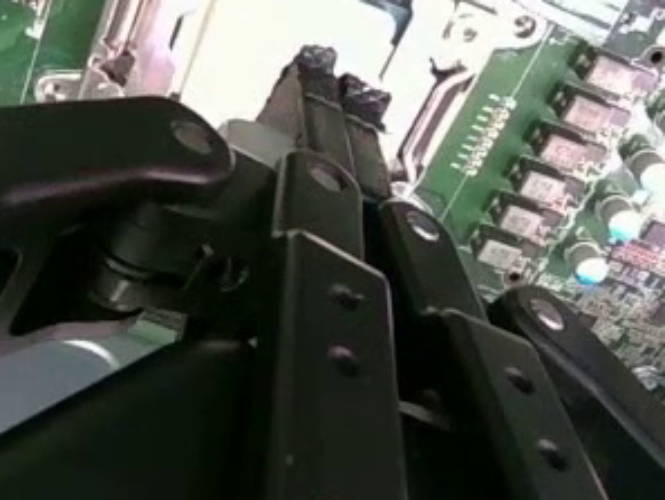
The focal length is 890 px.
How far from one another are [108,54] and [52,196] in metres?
0.11

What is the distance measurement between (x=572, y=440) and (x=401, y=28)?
124 mm

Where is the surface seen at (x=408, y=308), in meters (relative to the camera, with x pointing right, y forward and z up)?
(0.009, 0.107, -0.007)

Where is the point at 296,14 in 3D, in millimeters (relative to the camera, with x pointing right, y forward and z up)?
(-8, 188, 51)

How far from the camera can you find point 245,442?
78 mm

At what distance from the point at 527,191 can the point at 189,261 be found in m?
0.13

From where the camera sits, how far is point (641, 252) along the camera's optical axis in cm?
23.6

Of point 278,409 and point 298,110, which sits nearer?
point 278,409

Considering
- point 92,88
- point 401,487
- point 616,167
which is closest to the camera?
point 401,487

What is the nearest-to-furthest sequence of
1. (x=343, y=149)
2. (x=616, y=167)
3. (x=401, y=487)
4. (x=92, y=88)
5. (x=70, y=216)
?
(x=401, y=487)
(x=70, y=216)
(x=343, y=149)
(x=92, y=88)
(x=616, y=167)

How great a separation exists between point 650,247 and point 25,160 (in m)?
0.18

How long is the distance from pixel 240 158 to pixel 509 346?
43 millimetres

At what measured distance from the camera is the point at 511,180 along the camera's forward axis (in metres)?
0.22

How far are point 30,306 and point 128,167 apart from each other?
20mm

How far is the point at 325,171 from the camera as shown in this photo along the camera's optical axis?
0.12m

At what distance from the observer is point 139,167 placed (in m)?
0.10

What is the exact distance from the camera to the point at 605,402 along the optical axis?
10.9 centimetres

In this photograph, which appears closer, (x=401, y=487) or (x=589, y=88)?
(x=401, y=487)

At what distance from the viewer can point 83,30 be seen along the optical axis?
196mm

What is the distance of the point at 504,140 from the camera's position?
0.709 ft

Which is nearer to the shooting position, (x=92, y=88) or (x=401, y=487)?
(x=401, y=487)

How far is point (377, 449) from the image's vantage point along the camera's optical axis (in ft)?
0.25

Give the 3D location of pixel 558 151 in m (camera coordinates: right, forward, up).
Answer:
(0.052, 0.211, 0.023)
